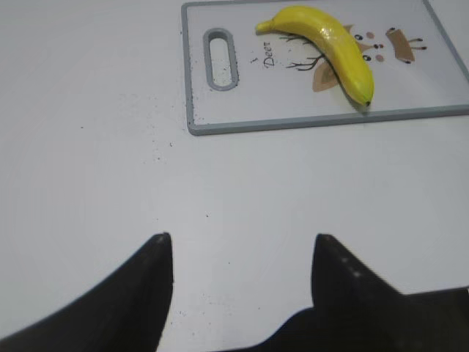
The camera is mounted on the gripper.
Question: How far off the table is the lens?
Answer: It's 34.4 cm up.

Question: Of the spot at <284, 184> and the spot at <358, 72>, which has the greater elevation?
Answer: The spot at <358, 72> is higher.

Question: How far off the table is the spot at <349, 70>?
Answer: It's 3.2 cm up.

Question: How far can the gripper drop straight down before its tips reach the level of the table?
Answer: I'd estimate 22.4 cm.

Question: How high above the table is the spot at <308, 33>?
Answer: Its height is 2.2 cm.

